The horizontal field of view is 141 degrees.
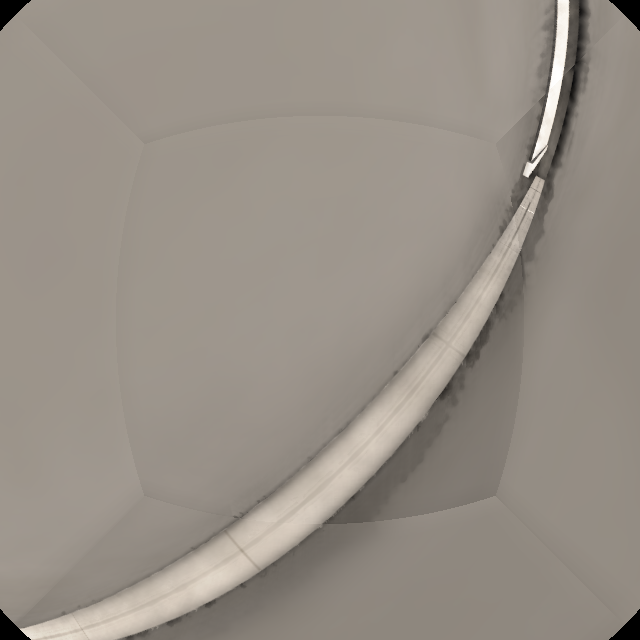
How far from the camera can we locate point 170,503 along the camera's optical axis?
137 mm

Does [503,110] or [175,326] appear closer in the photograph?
[175,326]

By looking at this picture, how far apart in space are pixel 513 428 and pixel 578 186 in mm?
232

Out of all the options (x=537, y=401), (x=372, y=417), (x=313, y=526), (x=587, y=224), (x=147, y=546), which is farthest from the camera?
(x=372, y=417)

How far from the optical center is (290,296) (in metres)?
0.109

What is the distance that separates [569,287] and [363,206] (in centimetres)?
10.8

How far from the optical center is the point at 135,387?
0.236ft

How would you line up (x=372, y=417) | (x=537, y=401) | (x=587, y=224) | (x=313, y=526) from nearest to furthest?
(x=537, y=401) < (x=587, y=224) < (x=313, y=526) < (x=372, y=417)

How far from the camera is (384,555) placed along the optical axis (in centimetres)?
6.8

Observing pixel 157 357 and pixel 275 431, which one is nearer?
pixel 157 357

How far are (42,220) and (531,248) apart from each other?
23.09 inches

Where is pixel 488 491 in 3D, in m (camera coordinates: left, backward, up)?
(-0.047, -0.050, -0.048)

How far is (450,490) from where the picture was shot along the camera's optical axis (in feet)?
0.246

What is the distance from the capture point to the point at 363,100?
69mm

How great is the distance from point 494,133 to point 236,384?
1.072ft

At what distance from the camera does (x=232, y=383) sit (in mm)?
114

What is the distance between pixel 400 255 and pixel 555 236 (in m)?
0.176

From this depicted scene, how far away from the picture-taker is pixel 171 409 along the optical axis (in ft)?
0.301

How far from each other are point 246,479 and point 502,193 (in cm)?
62.3

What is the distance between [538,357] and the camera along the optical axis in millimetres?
83

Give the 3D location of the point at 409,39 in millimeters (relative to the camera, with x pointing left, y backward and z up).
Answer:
(-37, -57, 115)

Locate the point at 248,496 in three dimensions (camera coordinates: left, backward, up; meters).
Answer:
(0.094, -0.279, -0.232)

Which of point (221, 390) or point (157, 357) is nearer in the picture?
point (157, 357)
